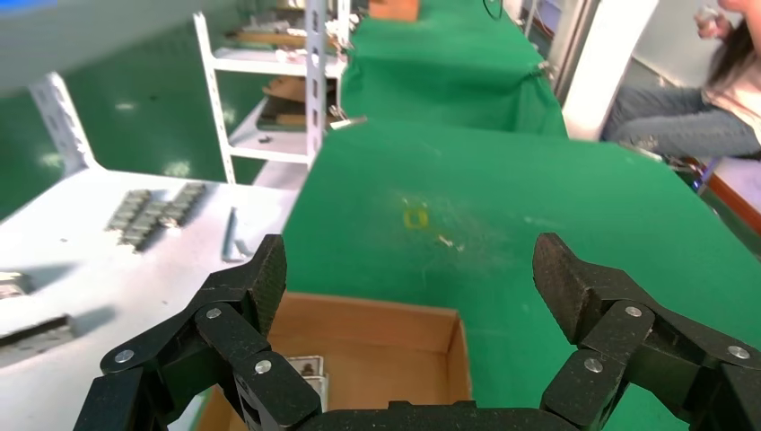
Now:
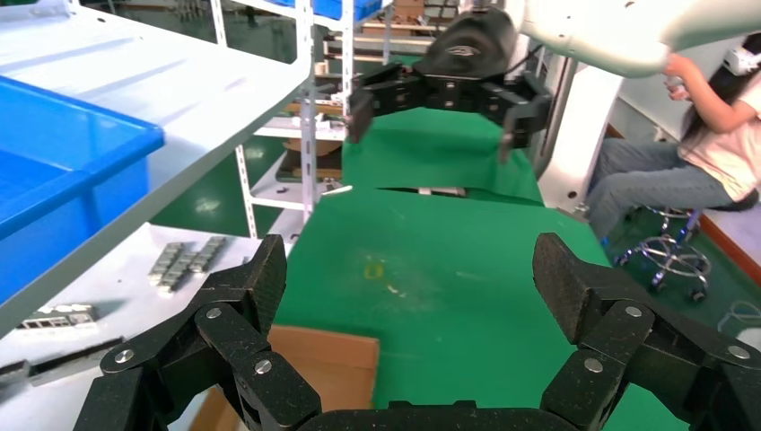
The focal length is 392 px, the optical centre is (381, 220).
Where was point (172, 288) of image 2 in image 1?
[138, 248]
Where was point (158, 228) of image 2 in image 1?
[115, 173]
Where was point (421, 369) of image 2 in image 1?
[512, 351]
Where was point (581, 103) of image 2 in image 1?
[602, 39]
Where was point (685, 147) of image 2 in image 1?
[711, 90]
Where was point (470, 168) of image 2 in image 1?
[488, 108]
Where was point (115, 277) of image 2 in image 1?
[56, 236]
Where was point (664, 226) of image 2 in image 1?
hidden
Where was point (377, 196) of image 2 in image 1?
[400, 128]
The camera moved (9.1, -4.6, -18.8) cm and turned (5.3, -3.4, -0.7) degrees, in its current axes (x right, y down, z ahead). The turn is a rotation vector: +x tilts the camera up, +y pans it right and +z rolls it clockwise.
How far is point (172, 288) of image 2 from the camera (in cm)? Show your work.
Match in image 1: (138, 248)
Lens distortion: small
With the camera's turn undone = (138, 248) rotated by (-5.3, 3.4, 0.7) degrees = (166, 280)
Disparity in y = 280 - 288 = -8 px, too small to triangulate
Depth ≈ 80.4 cm
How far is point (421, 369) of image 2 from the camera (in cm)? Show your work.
Match in image 1: (512, 351)
Lens distortion: small
With the camera's turn undone = (512, 351) rotated by (-5.3, 3.4, 0.7) degrees = (542, 398)
Disparity in x = 542 - 421 = 121 px
Pixels from centre = 542 - 381 = 161 px
Depth = (focal length * move right - pixels from centre * move ahead) / disparity = (392 * 9.1 - 161 * (-18.8)) / 121 = (3567.2 - (-3026.8)) / 121 = 6594 / 121 = 54.5 cm
